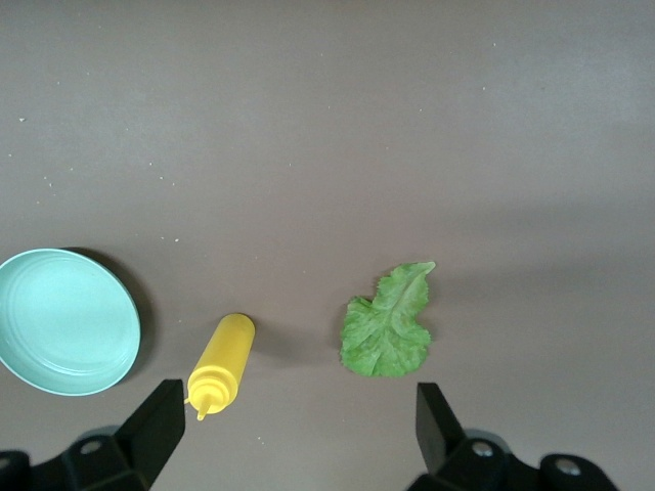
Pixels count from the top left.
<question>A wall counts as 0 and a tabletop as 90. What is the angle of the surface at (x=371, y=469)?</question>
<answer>90°</answer>
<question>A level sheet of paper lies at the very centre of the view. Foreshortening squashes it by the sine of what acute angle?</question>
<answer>77°</answer>
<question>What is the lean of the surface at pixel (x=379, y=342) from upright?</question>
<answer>81°</answer>
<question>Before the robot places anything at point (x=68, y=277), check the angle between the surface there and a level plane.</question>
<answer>3°</answer>
